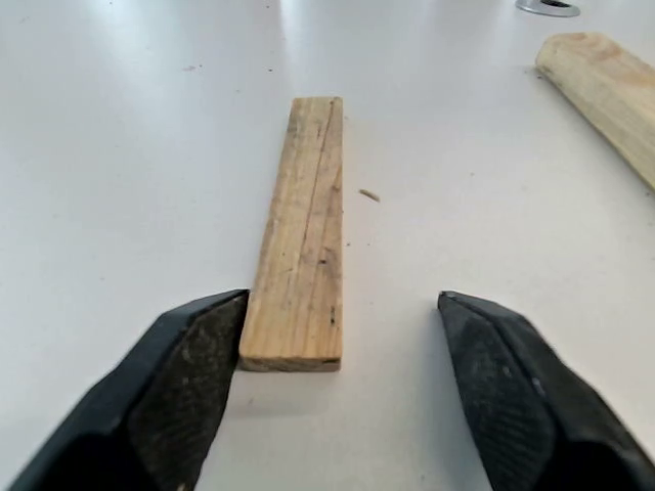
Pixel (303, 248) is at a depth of 0.097 m.
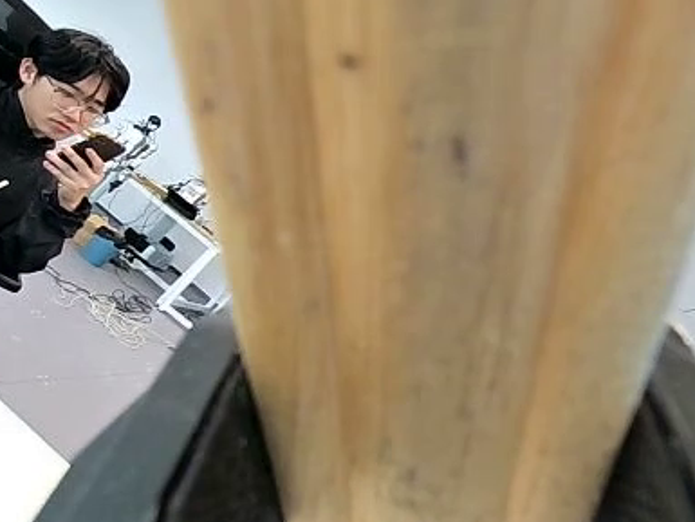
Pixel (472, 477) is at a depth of 0.065 m.
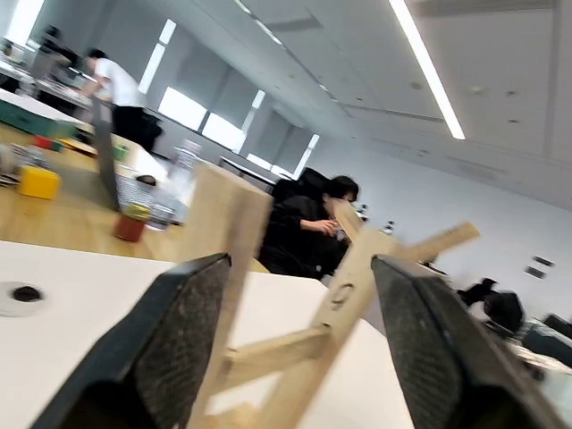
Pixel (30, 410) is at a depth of 0.197 m.
